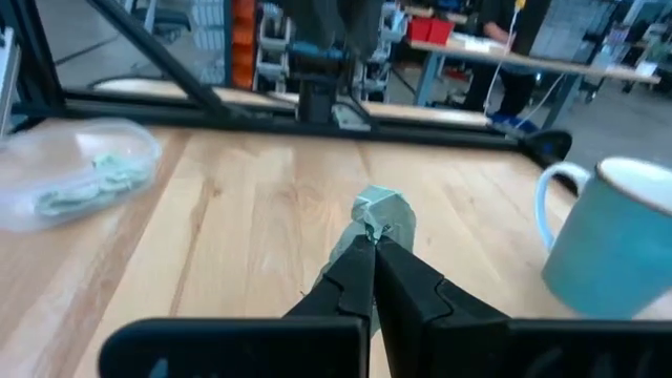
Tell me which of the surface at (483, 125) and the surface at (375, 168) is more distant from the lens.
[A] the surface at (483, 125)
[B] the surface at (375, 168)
A
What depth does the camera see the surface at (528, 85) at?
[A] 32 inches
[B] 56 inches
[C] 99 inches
C
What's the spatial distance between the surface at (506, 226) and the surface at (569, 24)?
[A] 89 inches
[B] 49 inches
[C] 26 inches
A
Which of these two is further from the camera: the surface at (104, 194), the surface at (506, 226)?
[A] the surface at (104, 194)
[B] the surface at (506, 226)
B
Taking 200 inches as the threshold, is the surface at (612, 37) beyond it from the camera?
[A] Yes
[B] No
B
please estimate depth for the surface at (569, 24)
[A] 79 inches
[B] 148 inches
A
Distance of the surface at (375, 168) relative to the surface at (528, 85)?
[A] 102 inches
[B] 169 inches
A
